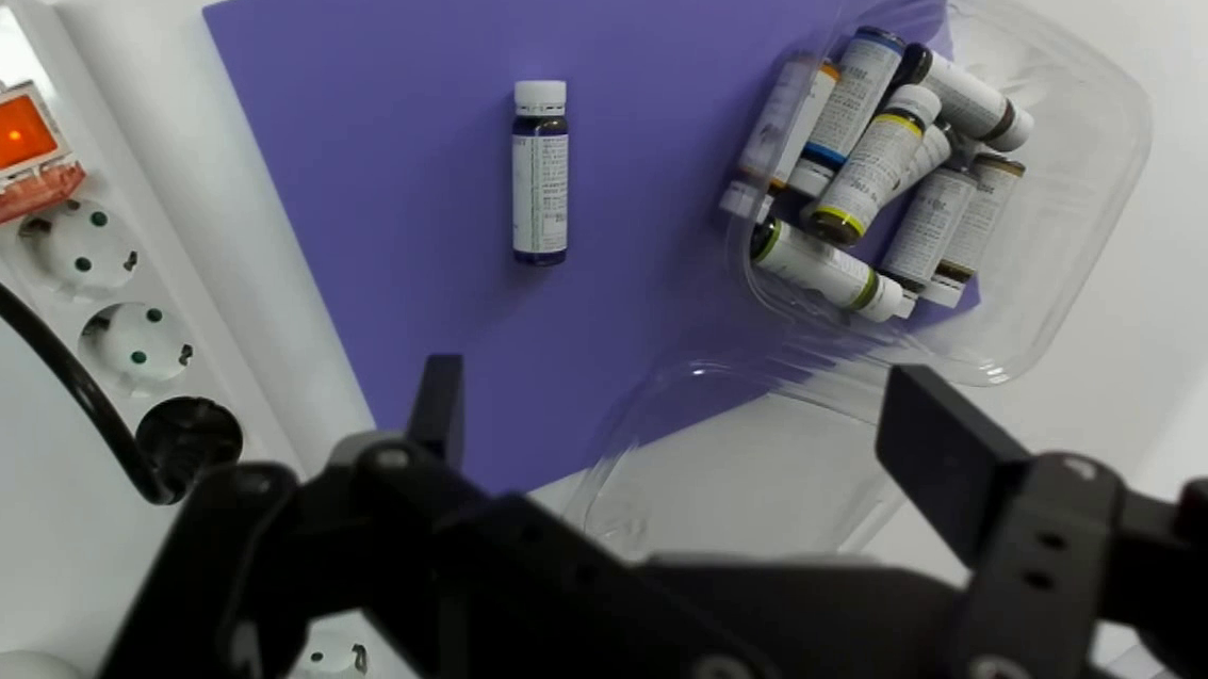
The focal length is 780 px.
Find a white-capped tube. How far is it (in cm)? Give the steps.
Pixel: (788, 254)
Edge pixels: (753, 235), (903, 310)
Apparent size = sqrt((903 - 753)^2 + (310 - 235)^2) = 168 px
Real size ≈ 8.4 cm
Depth = focal length * real size / apparent size = 780 * 8.4 / 168 = 39.0 cm
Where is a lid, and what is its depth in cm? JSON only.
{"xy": [542, 94], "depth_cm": 32.7}
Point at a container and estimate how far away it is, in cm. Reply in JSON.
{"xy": [755, 485], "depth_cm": 43.3}
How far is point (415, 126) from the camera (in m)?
0.336
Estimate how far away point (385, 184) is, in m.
0.340
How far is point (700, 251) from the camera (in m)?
0.384
